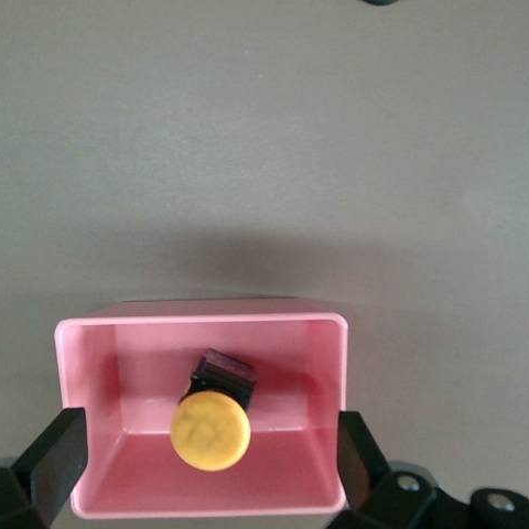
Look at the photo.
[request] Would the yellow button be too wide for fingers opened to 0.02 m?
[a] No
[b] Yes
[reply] [b]
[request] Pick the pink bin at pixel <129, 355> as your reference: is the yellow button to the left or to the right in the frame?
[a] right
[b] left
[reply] [a]
